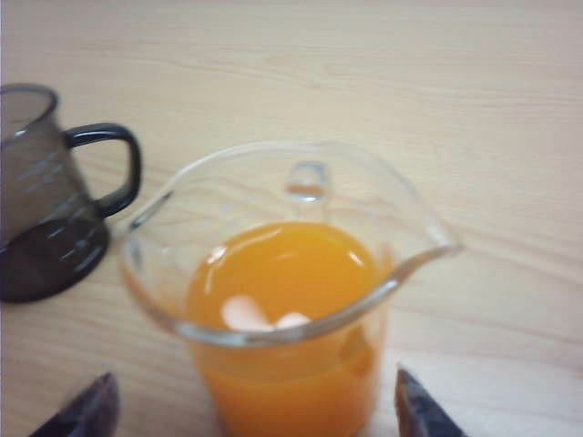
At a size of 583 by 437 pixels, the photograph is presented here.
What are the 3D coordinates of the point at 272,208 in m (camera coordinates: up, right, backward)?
(0.004, -0.011, -0.185)

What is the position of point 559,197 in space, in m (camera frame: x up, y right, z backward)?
(0.008, 0.110, -0.174)

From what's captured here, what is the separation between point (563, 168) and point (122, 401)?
0.655ft

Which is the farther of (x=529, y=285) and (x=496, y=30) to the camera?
(x=496, y=30)

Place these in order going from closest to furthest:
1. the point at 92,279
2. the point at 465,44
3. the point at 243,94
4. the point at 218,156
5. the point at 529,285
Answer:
the point at 529,285 < the point at 92,279 < the point at 218,156 < the point at 243,94 < the point at 465,44

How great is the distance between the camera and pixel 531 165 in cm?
19.2

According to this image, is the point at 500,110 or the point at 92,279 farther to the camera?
the point at 500,110

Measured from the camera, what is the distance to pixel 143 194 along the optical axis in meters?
0.204

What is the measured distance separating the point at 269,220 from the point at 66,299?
8.3 centimetres

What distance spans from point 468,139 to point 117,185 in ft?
0.592

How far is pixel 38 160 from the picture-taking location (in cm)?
13.5

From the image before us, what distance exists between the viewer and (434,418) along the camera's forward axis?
0.260 feet

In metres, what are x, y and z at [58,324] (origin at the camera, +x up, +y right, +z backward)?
(-0.038, -0.084, -0.148)

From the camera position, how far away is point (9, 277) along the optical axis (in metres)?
0.148

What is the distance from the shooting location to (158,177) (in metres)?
0.214

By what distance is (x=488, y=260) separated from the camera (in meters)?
0.152

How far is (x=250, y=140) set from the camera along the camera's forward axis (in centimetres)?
23.3

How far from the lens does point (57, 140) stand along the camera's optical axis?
0.470ft

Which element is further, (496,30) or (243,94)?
(496,30)

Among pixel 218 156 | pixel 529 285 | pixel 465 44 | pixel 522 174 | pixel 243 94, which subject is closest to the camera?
pixel 529 285

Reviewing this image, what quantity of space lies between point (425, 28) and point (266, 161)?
8.48 inches

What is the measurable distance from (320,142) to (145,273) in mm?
114

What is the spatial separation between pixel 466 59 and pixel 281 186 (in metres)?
0.180
